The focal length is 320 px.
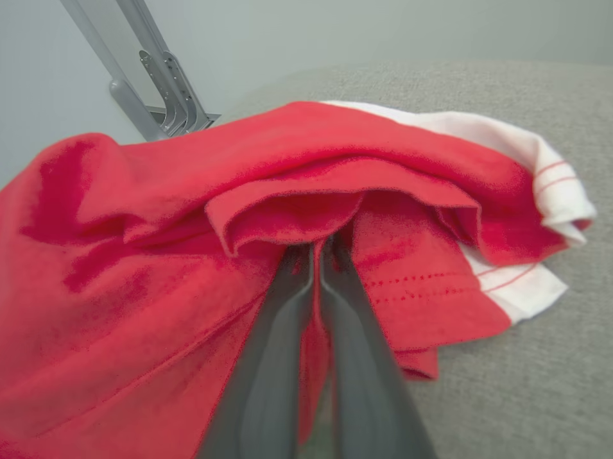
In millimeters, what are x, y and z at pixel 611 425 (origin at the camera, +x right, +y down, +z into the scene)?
(71, 46, 69)

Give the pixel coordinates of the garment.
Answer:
(140, 255)

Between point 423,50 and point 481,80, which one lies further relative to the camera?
point 423,50

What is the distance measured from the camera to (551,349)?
0.081 meters

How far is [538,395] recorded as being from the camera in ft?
0.249

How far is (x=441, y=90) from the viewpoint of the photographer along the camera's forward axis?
15.2 centimetres

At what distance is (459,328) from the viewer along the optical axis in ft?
0.291

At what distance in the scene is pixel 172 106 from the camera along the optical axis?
64.0 cm

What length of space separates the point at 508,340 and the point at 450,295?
19mm

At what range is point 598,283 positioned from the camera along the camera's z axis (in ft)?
0.284

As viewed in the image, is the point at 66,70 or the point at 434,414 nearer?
the point at 434,414

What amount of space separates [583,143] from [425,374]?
0.107 metres

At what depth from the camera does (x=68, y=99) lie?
0.481 meters

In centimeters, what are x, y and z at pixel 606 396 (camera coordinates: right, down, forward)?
(7.2, 4.0, 7.2)

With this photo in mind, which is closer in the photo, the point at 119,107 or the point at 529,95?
the point at 529,95

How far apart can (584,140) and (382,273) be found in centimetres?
9.9

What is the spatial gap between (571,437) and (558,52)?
489 mm

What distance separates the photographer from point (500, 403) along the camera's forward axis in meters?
0.077
